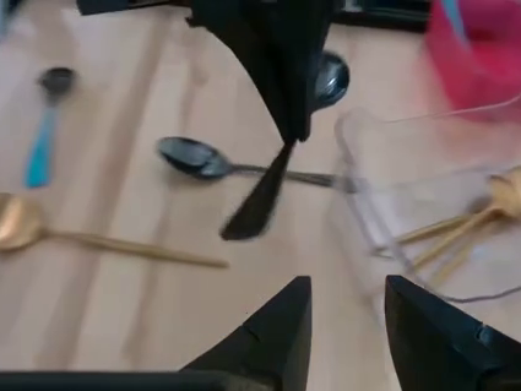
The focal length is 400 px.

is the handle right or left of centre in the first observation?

left

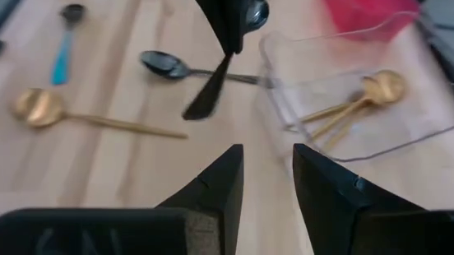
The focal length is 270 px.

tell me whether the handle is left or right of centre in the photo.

left

